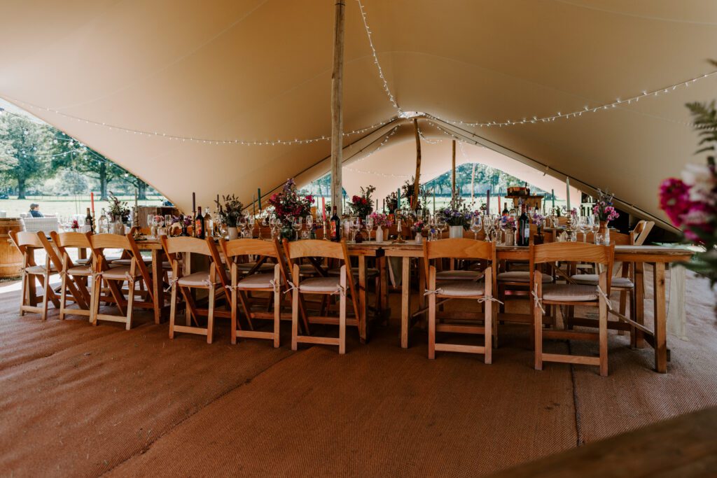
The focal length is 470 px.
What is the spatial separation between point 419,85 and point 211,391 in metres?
6.79

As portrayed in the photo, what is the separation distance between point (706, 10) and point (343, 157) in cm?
968

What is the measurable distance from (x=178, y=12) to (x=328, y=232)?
2.69m

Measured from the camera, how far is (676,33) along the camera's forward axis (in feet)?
11.9

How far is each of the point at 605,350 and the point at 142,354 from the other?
10.4ft

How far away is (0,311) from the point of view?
4910 mm

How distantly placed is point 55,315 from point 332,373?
333cm

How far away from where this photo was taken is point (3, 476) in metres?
1.90

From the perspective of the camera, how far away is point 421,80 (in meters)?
7.94

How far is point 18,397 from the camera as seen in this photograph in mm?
2691

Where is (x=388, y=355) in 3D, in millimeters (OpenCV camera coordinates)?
(219, 835, 3359)

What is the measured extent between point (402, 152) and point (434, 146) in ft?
3.55

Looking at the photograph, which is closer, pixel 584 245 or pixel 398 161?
pixel 584 245

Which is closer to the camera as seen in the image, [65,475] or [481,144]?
[65,475]

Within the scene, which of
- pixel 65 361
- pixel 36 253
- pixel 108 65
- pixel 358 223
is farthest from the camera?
pixel 36 253

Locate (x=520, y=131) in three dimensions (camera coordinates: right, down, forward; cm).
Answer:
(277, -184, 799)

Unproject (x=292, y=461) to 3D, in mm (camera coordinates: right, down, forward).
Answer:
(-280, 941, 1976)

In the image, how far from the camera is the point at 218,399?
262 cm

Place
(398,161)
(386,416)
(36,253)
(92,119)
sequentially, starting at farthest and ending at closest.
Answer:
(398,161)
(36,253)
(92,119)
(386,416)

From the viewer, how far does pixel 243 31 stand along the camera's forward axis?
540 cm

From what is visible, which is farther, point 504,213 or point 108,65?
point 108,65

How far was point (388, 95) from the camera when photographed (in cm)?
912

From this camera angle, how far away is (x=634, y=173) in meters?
6.70
